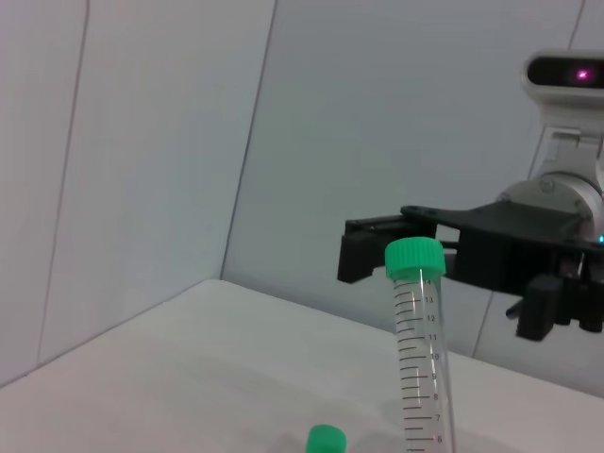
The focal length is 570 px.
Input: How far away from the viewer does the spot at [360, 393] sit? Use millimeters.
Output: 624 mm.
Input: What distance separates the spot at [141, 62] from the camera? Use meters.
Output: 0.538 m.
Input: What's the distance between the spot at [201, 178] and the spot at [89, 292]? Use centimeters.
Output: 22.5 cm.
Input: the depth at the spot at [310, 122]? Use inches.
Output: 32.4 in.
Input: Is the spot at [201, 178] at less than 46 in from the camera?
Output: Yes.
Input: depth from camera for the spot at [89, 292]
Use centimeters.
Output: 56.8 cm.
